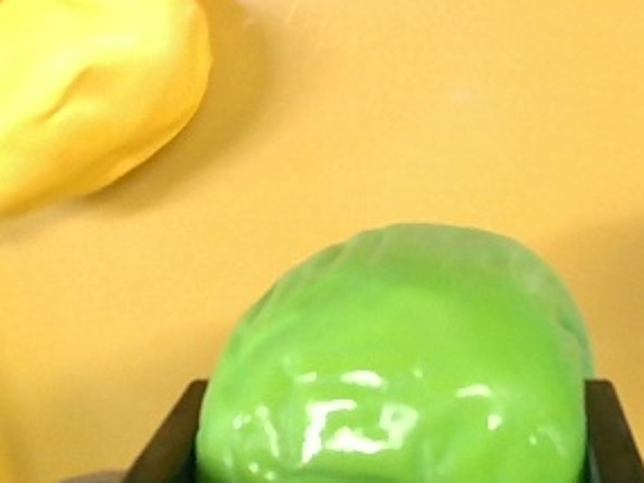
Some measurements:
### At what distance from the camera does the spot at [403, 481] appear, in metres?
0.131m

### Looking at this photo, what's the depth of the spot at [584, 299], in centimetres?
28.9cm

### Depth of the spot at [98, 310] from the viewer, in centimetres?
31.5cm

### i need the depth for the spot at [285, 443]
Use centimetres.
13.6cm

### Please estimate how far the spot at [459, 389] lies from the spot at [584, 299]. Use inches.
6.6in

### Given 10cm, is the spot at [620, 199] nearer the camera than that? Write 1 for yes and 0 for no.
0

